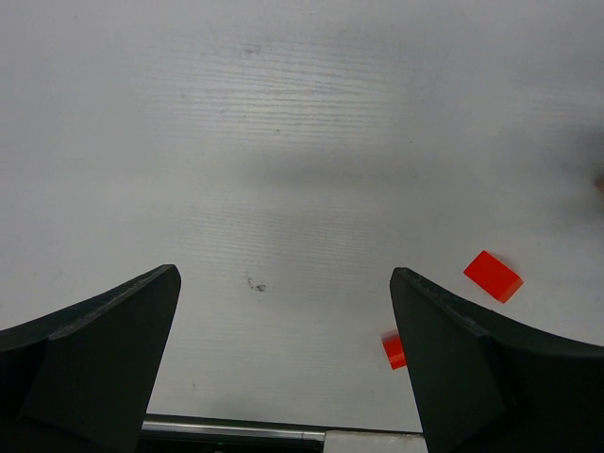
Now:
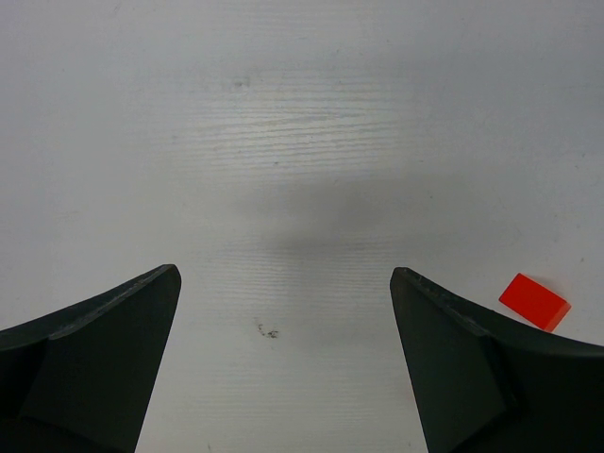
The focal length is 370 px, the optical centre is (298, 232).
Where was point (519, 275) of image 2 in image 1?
[483, 252]
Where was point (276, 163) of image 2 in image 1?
[277, 131]
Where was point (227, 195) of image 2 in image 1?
[229, 157]
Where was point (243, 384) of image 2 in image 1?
[229, 331]
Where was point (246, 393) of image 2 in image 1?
[232, 339]
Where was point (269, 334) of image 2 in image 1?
[257, 287]
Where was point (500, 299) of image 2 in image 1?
[465, 272]
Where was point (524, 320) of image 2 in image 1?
[482, 291]
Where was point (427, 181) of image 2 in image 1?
[414, 161]
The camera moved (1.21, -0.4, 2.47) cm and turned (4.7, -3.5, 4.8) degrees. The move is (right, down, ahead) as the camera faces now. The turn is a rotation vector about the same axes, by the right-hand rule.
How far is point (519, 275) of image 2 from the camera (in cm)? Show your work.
Same point in image 1: (483, 252)
Lens distortion: small
With the camera's turn undone = (483, 252) rotated by (-4.7, 3.5, -4.8) degrees = (516, 267)
Parallax in y = 267 - 275 = -8 px, too small to triangulate
Depth: about 26.6 cm
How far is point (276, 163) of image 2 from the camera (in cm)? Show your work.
Same point in image 1: (277, 131)
Lens distortion: small
With the camera's turn undone = (277, 131) rotated by (-4.7, 3.5, -4.8) degrees = (293, 164)
Parallax in x = 293 - 276 = 17 px
Pixels from centre = 293 - 298 = -5 px
Depth = (focal length * move right - pixels from centre * move ahead) / parallax = (370 * 1.21 - (-5) * 2.47) / 17 = (447.7 - (-12.35)) / 17 = 460.05 / 17 = 27.1 cm
